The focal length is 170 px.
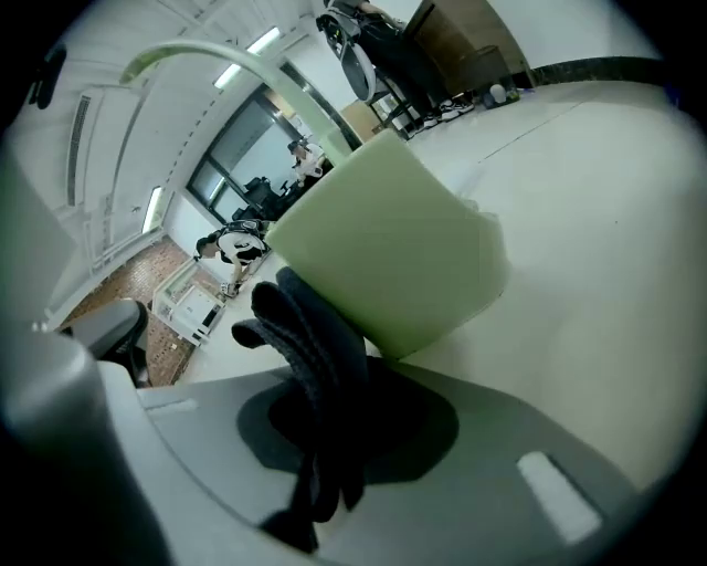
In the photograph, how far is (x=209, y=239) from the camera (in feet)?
4.753

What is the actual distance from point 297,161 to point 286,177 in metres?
1.095

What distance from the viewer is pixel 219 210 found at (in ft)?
10.523

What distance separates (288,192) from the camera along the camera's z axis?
2442 mm

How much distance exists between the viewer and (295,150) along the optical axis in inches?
76.60

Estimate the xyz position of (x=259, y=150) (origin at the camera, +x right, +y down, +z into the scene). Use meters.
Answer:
(-1.928, -2.559, 2.649)

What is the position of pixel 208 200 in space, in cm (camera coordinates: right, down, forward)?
(-349.6, -183.0, 304.8)

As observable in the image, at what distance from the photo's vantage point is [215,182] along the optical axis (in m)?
2.864

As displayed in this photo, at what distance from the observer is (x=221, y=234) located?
1.483 m

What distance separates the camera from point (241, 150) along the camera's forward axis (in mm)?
2594

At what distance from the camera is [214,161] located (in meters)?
2.598

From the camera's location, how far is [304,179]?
2.286 metres

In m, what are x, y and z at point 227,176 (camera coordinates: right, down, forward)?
(-2.782, -2.204, 2.812)
